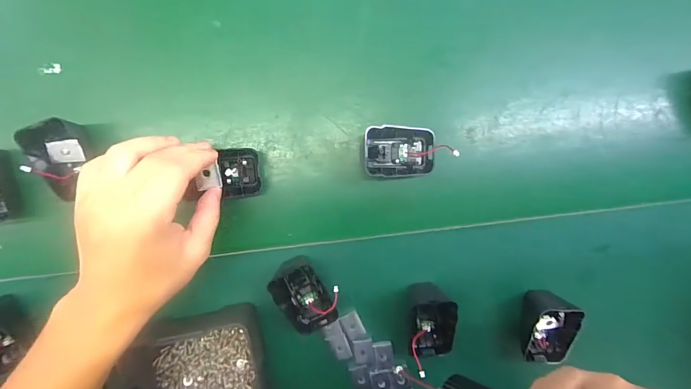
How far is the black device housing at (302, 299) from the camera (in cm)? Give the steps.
Endpoints: (282, 263), (328, 325)
Physical size: about 7.3 cm
Apparent size = sqrt((328 - 282)^2 + (325 - 263)^2) = 77 px
Focal length: about 350 px
Distance = focal length * physical size / apparent size = 350 * 7.3 / 77 = 33.2 cm
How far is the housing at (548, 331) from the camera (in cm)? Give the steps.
Endpoints: (549, 291), (550, 364)
Physical size: about 7.4 cm
Apparent size = sqrt((550 - 549)^2 + (364 - 291)^2) = 73 px
Distance = focal length * physical size / apparent size = 350 * 7.4 / 73 = 35.5 cm
